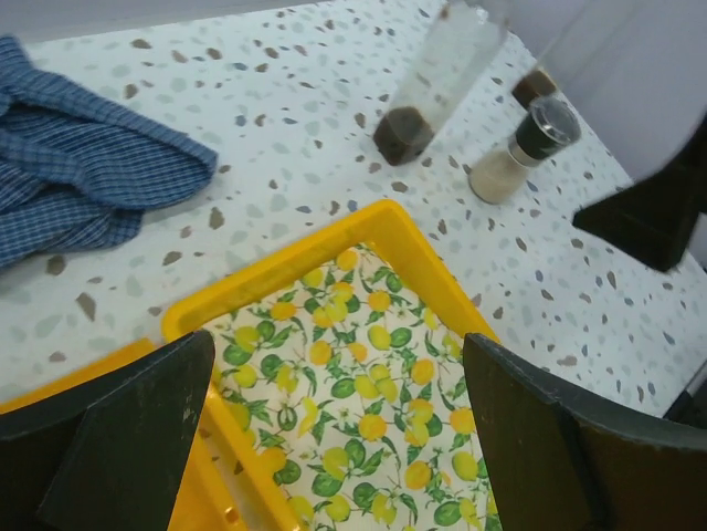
(1) what is distance of the spot at pixel [357, 356] to the camera
Solution: 0.39 m
(2) what is distance of the spot at pixel [25, 198] to the camera
Solution: 0.33 m
(3) what is distance of the spot at pixel [297, 437] to the camera
Solution: 0.35 m
(4) what is distance of the spot at pixel [603, 21] to the camera
Solution: 0.68 m
